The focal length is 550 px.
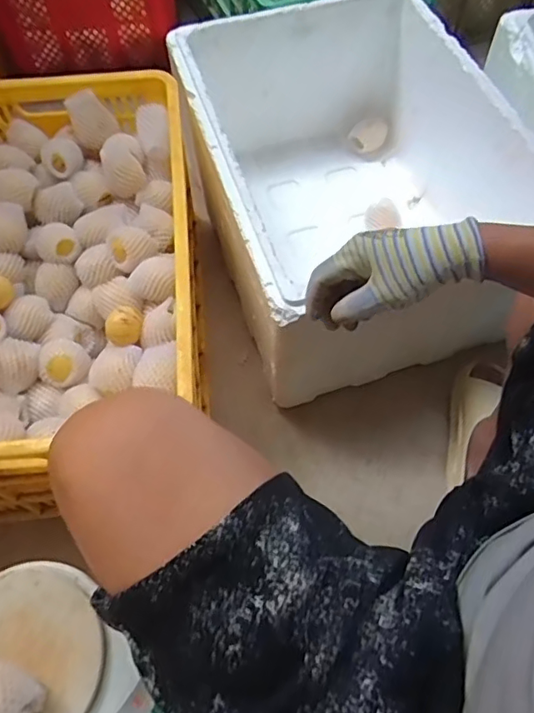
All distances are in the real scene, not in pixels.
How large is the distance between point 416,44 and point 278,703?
3.239 ft

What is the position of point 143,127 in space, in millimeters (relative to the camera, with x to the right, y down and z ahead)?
(-193, -359, 848)

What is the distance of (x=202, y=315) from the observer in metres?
0.97

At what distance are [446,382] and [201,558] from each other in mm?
680

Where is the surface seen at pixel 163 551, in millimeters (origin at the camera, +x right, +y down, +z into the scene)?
(-63, 119, 347)

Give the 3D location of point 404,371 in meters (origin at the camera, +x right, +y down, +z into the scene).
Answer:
(0.233, 0.025, 0.938)

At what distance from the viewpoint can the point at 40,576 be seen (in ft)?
1.59

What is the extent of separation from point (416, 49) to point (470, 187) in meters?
0.26

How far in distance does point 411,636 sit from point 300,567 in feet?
0.26

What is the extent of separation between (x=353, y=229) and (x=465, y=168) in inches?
8.97

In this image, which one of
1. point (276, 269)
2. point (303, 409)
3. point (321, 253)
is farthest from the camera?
point (321, 253)

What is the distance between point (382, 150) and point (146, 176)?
54.6 cm

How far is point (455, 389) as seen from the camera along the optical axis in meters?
0.89

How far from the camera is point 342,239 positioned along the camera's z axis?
40.86 inches

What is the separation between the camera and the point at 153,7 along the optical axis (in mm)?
1172

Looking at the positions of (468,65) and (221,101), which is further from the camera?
(221,101)

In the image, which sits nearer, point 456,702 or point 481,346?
point 456,702

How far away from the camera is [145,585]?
1.144 ft

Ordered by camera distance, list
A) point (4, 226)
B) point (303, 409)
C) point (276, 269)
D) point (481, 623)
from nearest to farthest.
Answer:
point (481, 623)
point (276, 269)
point (4, 226)
point (303, 409)

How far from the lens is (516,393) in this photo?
568 millimetres

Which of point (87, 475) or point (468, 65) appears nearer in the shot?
point (87, 475)

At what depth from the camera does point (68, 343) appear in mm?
747

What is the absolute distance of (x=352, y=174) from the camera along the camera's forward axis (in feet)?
3.71
